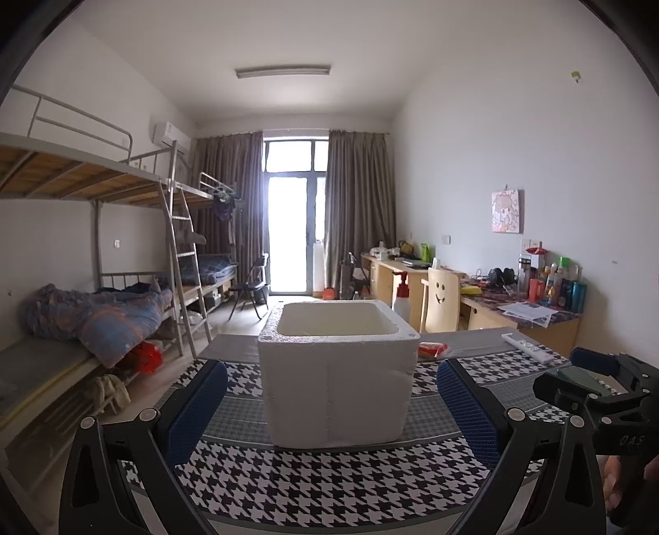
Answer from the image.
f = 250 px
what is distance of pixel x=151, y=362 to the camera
approximately 1439 millimeters

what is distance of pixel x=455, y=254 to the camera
approximately 2159 millimeters

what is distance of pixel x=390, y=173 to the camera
approximately 3745 millimeters

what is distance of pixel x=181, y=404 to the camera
approximately 71 millimeters

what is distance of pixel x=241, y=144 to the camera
approximately 3462 millimeters

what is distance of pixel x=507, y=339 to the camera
approximately 583 millimeters

